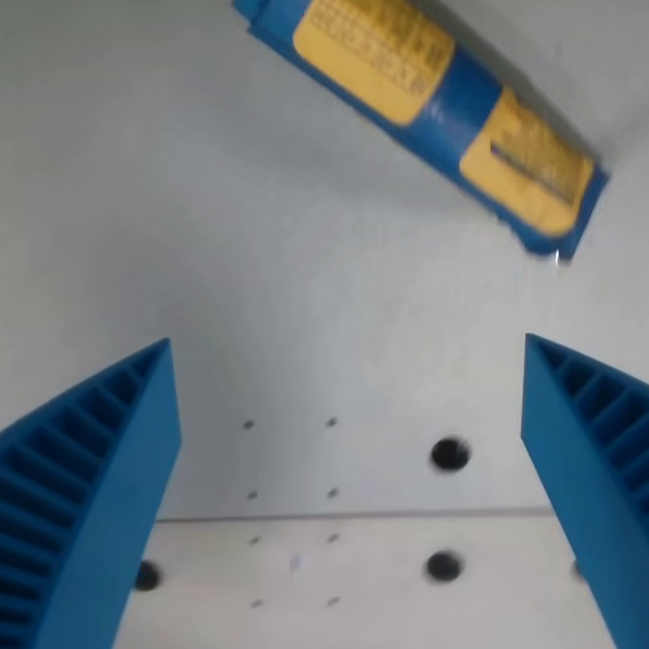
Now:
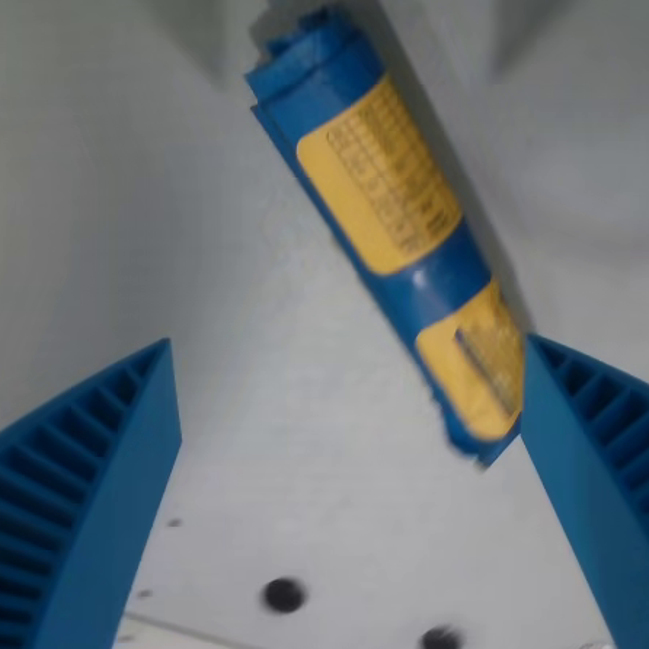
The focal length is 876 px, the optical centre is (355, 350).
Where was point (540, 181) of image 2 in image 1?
out of view
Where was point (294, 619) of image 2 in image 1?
[468, 472]
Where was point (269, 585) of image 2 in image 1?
[434, 450]
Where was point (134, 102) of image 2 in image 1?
[158, 71]
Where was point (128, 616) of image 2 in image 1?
[324, 520]
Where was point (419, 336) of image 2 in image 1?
[461, 165]
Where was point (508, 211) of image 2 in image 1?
[500, 28]
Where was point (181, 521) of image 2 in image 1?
[336, 419]
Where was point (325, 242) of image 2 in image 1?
[355, 124]
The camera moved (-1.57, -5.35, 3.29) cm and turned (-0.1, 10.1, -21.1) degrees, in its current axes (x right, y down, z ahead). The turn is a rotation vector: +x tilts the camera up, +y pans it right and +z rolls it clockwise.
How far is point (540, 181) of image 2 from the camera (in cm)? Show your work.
Match in image 1: out of view, so can't triangulate
Depth ≈ 28.4 cm
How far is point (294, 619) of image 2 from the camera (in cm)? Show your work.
Match in image 1: (468, 472)
Lens distortion: small
With the camera's turn undone = (468, 472) rotated by (0.1, -10.1, 21.1) degrees = (265, 474)
Shift in y = 474 - 619 = -145 px
Pixels from centre = 474 - 350 = 124 px
Depth = (focal length × move down - pixels from centre × move ahead) / shift = (876 × (-5.35) - 124 × 3.29) / (-145) = (-4686.6 - 407.96) / (-145) = -5094.56 / (-145) = 35.1 cm
